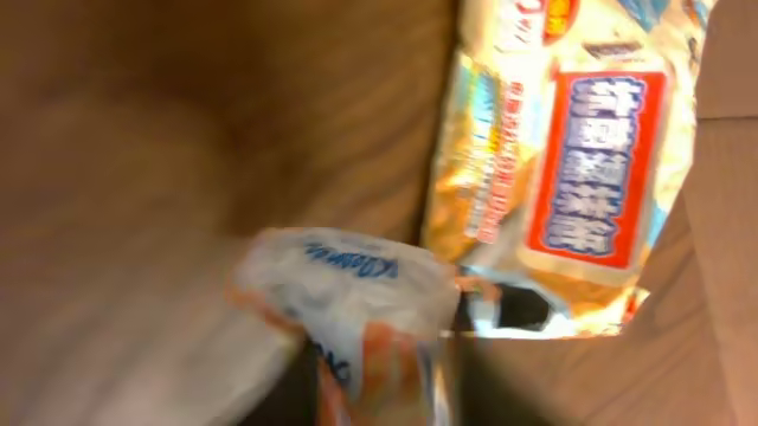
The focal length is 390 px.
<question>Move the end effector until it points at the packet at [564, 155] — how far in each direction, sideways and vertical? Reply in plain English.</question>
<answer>Translate 8.6 cm to the right and 2.1 cm up.</answer>
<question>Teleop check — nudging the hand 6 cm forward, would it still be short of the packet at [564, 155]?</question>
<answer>yes</answer>
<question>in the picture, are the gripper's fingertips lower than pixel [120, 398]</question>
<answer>No.</answer>
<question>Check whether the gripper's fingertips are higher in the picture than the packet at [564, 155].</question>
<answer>No.</answer>
